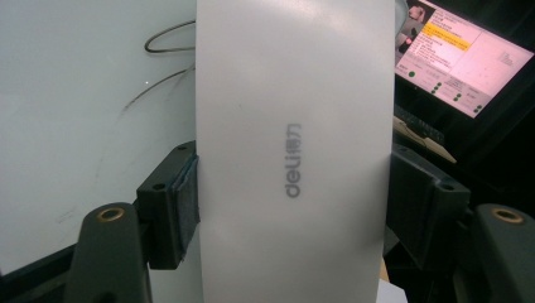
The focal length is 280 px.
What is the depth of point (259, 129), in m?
0.09
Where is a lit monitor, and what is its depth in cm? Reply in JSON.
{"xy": [459, 57], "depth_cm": 139.3}
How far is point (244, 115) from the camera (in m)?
0.09
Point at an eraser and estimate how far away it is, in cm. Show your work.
Pixel: (293, 95)
Edges: (197, 151), (390, 151)
Size in pixels = 390 - 197 = 193 px
Physical size ~ 6.2 cm
Distance = focal length * physical size / size in pixels = 280 * 6.2 / 193 = 9.0 cm
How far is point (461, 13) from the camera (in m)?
1.37
